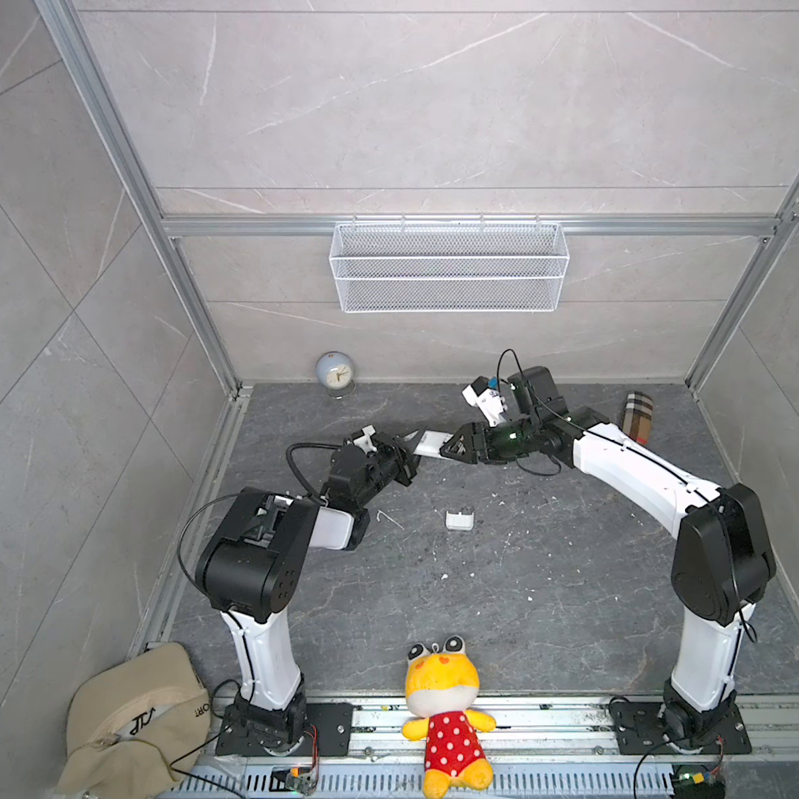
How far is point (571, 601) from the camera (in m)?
0.885
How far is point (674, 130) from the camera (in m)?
0.823
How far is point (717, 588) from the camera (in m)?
0.496
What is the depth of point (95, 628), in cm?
79.1
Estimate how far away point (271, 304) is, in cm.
109.0
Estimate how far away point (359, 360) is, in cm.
120.8
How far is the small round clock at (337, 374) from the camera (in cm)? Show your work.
True span ≈ 11.9 cm
Edge pixels: (323, 353), (351, 395)
Apparent span = √((351 - 323)² + (395 - 353)²) = 50 px
Focal length ≈ 490 px
Distance = focal length × true span / apparent span = 490 × 11.9 / 50 = 116.6 cm
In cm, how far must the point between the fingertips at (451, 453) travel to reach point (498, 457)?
10.2
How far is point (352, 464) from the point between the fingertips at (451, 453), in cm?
18.8
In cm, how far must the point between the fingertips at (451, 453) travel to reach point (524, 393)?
19.5
